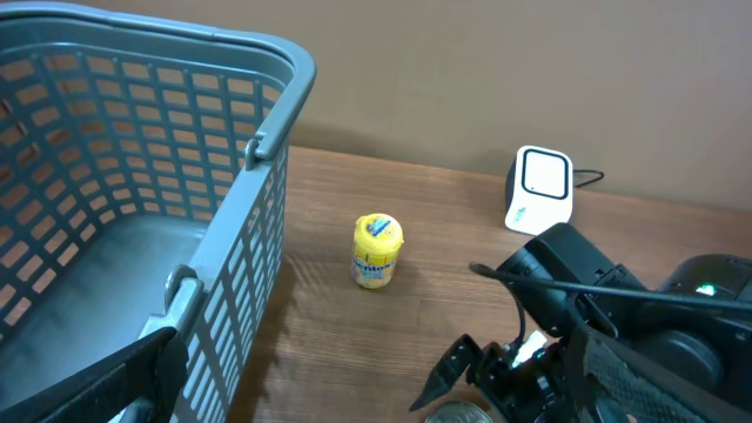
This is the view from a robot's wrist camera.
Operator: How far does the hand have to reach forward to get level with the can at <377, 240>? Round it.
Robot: 0.31 metres
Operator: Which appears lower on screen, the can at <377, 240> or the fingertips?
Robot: the fingertips
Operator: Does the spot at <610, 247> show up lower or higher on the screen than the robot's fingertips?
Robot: higher
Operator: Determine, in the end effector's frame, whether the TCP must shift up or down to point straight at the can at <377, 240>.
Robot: down
